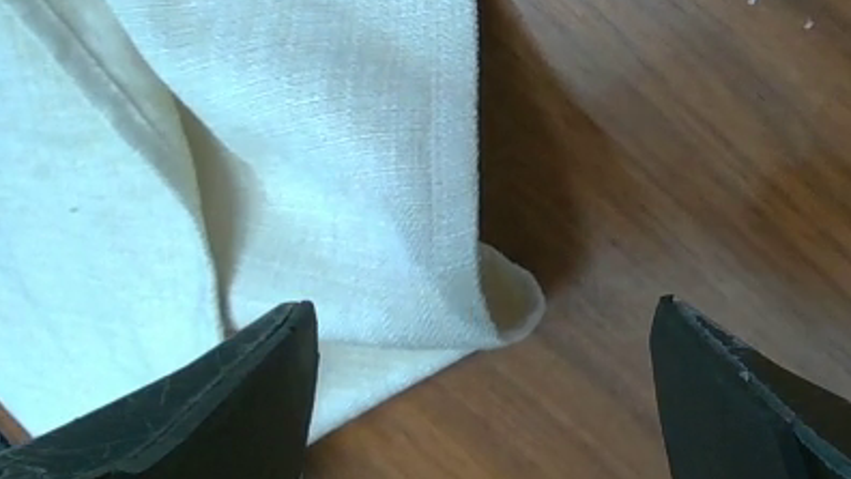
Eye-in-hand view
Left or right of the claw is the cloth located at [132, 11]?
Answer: left
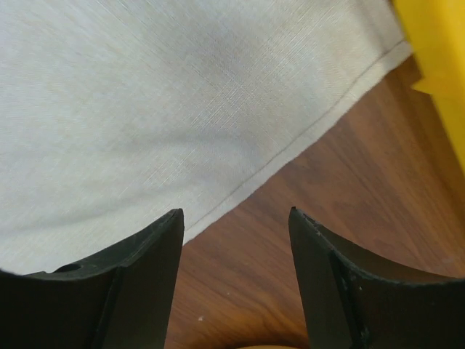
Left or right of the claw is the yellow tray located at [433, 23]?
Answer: right
